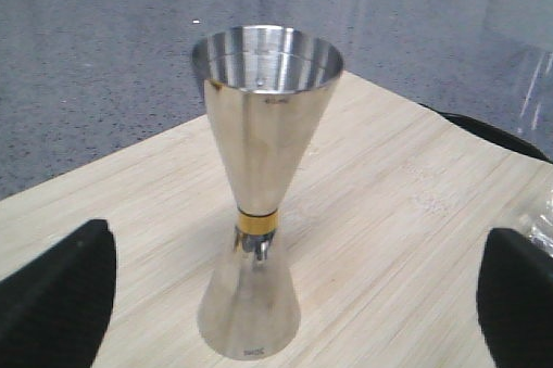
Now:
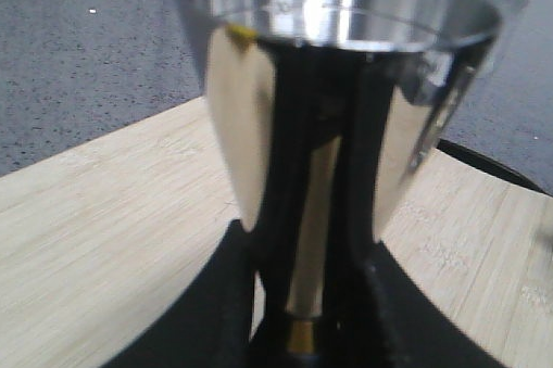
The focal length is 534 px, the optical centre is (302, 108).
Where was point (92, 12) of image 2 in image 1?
[196, 22]
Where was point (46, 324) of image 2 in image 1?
[151, 231]
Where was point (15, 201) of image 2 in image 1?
[136, 161]
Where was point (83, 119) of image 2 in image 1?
[183, 107]
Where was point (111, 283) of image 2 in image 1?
[190, 211]
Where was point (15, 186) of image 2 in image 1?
[136, 152]
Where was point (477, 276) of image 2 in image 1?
[453, 218]
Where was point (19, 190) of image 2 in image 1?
[138, 155]
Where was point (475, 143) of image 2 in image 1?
[506, 119]
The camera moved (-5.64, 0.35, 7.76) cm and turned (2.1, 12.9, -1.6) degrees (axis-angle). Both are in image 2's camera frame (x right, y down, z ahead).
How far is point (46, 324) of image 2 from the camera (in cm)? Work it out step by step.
Same point in image 1: (151, 231)
Lens distortion: small
With the camera's turn undone = (151, 231) rotated by (-2.1, -12.9, 1.6) degrees = (3, 259)
Parallax in y = 259 - 324 = -65 px
Pixels from centre = 259 - 108 = 151 px
Depth = (focal length * move down - pixels from centre * move ahead) / parallax = (534 * 0.35 - 151 * 7.76) / (-65) = (186.9 - 1171.76) / (-65) = -984.86 / (-65) = 15.2 cm
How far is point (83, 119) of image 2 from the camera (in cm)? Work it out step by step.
Same point in image 1: (183, 107)
Lens distortion: small
With the camera's turn undone = (183, 107) rotated by (-2.1, -12.9, 1.6) degrees = (47, 122)
Parallax in x = 47 - 83 = -36 px
Pixels from centre = 47 - 302 = -255 px
Depth = (focal length * move right - pixels from centre * move ahead) / parallax = (534 * (-5.64) - (-255) * 7.76) / (-36) = (-3011.76 - (-1978.8)) / (-36) = -1032.96 / (-36) = 28.7 cm
